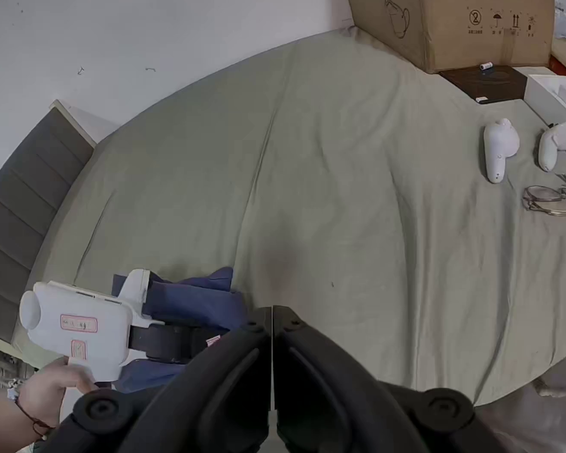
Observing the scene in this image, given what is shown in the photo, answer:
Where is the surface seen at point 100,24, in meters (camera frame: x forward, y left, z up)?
(0.599, 0.789, 0.870)

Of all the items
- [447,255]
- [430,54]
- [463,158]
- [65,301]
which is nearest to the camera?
[65,301]

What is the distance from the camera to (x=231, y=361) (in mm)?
70

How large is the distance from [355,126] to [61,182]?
128.1cm

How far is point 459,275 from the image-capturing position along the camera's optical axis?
22.8cm

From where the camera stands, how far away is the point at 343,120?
0.426 meters

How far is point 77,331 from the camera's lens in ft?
0.513

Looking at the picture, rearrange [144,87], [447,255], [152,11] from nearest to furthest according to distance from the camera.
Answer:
[447,255] < [152,11] < [144,87]

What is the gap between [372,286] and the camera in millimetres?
259

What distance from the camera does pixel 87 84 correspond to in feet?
2.671

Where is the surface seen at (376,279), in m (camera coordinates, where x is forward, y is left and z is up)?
(0.262, -0.106, -0.061)

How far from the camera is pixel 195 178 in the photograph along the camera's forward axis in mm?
476

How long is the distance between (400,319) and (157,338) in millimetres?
245

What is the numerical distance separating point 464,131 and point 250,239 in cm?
40.2

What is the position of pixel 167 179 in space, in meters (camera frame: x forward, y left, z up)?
(0.518, 0.268, 0.106)

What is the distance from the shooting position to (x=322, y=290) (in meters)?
0.276

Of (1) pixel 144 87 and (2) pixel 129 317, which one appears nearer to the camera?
(2) pixel 129 317

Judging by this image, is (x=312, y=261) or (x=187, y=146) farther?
(x=187, y=146)

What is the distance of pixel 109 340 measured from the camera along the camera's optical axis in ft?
0.574

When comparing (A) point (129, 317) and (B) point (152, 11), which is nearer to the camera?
(A) point (129, 317)

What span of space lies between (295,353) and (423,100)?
51.2cm

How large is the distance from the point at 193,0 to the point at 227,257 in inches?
40.17

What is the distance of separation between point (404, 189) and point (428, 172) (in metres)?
0.052
